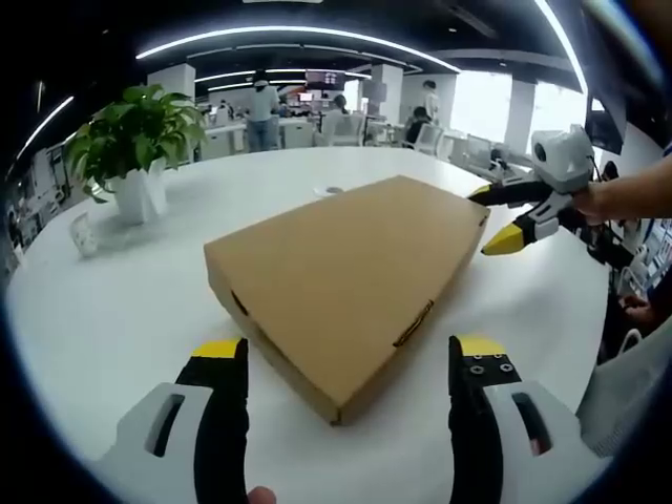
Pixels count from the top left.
Query: How far from the camera would you say the surface at [370, 338] is? I need it in feet.
Result: 0.3 feet
Query: Let me know the depth of the surface at [278, 65]. I need it in feet.
Result: 15.3 feet
Query: Which would the camera see as farther away: the surface at [332, 128] or the surface at [492, 99]?
Result: the surface at [492, 99]
Query: Need to know the nearer one: the surface at [358, 279] or the surface at [326, 233].
Result: the surface at [358, 279]
